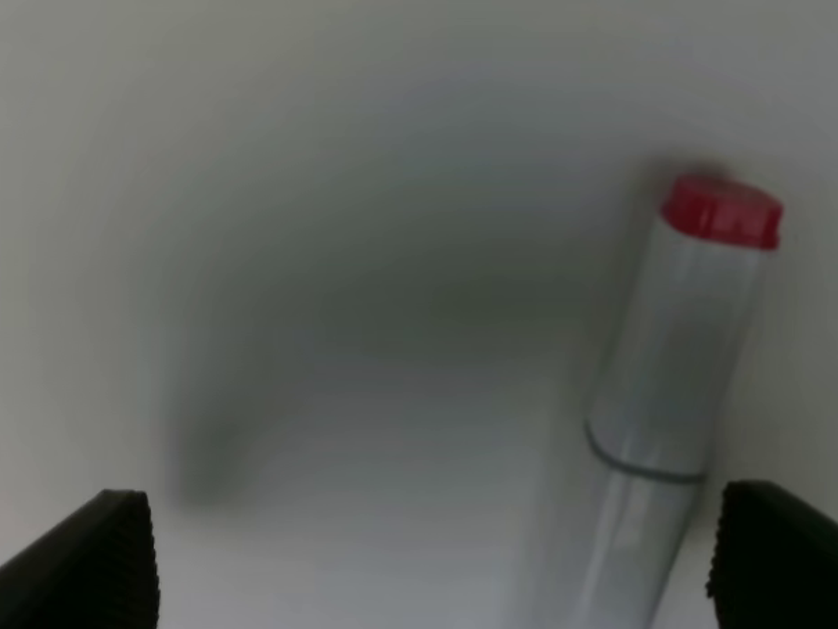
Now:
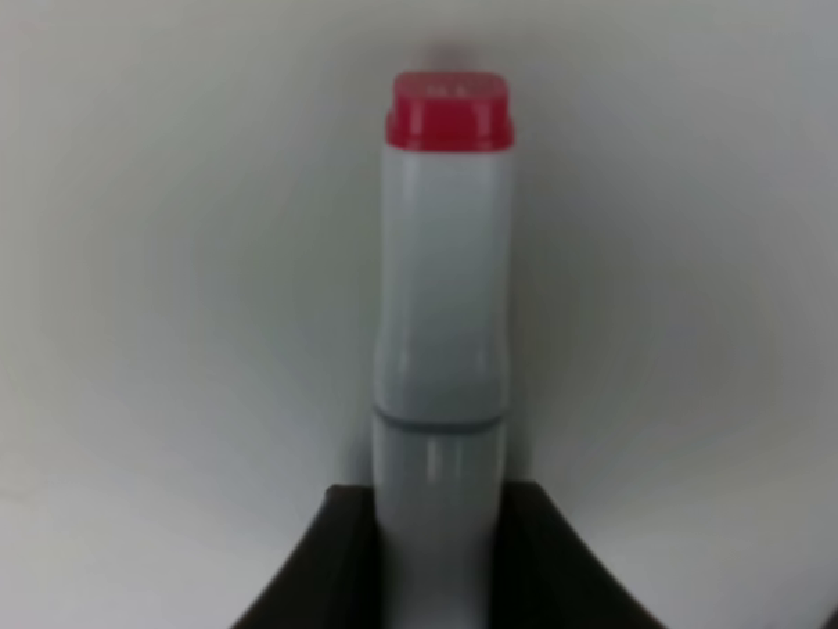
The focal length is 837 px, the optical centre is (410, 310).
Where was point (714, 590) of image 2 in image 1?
out of view
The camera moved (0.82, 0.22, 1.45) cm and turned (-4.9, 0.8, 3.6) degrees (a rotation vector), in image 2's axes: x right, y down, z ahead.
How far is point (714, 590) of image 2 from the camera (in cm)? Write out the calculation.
In image 1: out of view, so can't triangulate
Depth by eye ~ 12.1 cm
